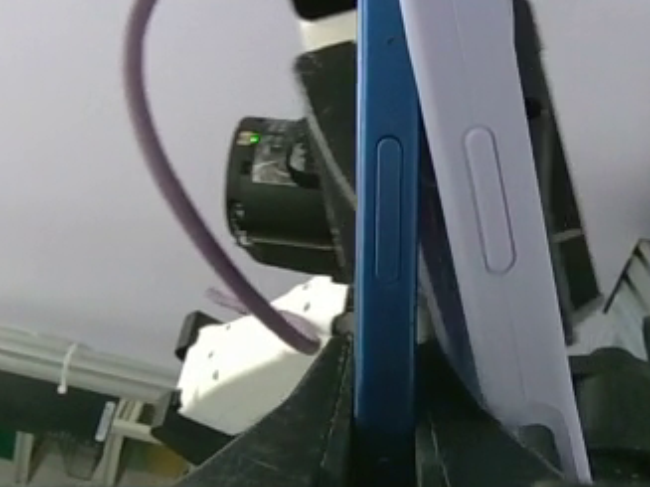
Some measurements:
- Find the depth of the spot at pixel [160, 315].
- 850 mm
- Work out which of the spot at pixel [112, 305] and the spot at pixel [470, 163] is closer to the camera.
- the spot at pixel [470, 163]
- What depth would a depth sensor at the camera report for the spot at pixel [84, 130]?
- 764 mm
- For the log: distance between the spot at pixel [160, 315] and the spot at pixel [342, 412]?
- 768 mm
